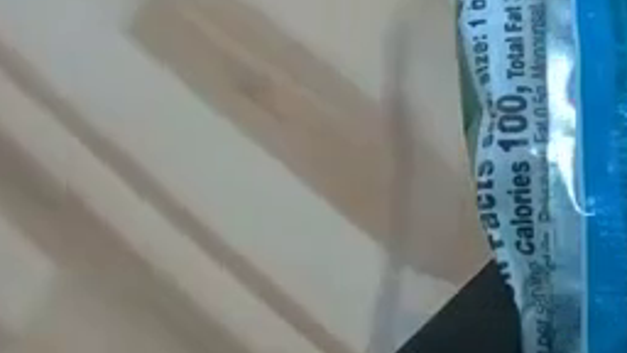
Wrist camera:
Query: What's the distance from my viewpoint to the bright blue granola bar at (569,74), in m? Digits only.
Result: 0.081
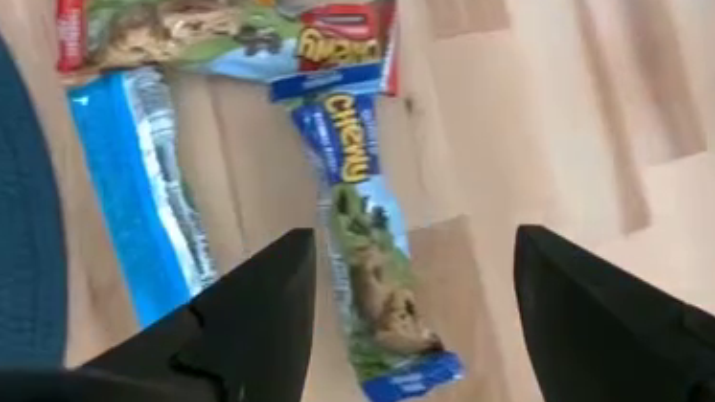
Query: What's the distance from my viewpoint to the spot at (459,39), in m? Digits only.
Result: 0.262
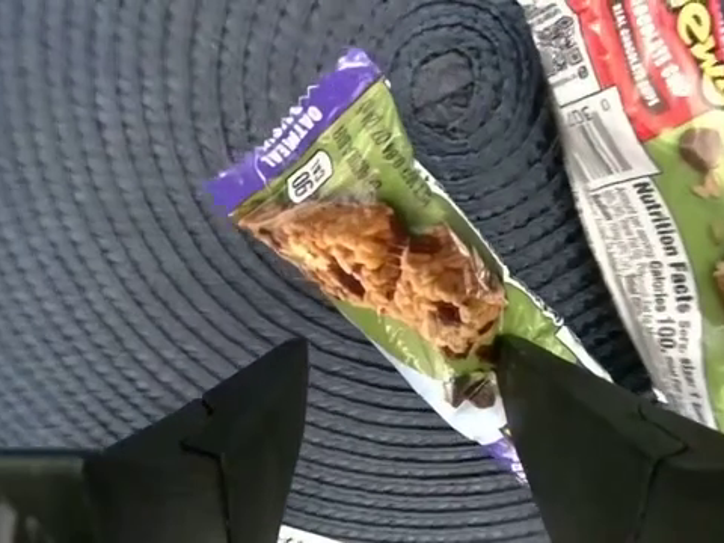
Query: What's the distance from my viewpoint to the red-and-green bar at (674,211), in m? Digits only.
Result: 0.093
